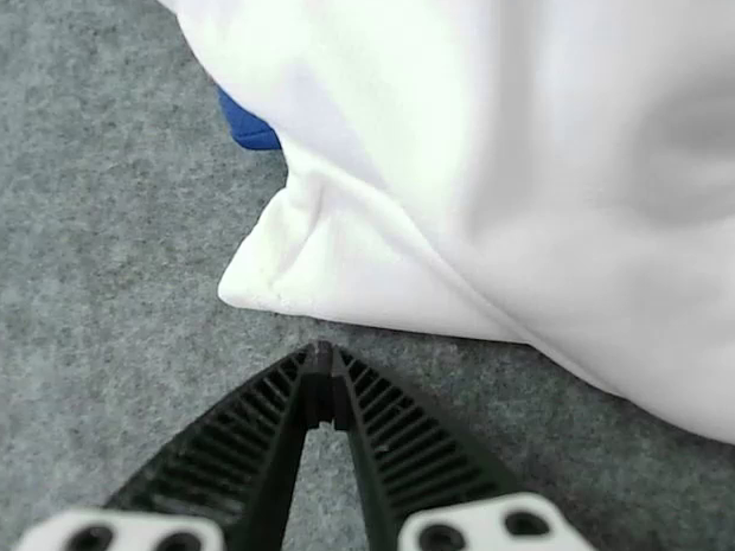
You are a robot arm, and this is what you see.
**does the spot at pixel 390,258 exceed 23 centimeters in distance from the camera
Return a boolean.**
False

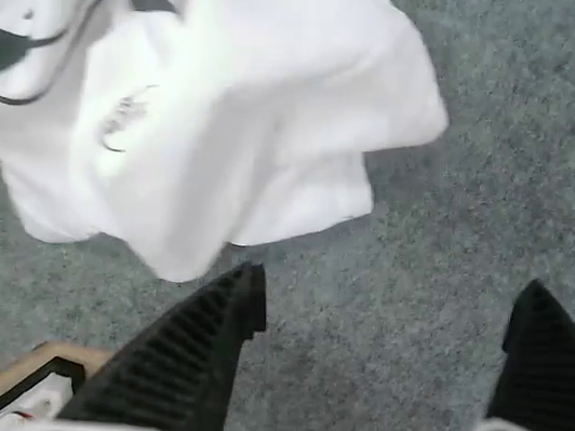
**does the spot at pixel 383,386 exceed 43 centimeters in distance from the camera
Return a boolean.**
False

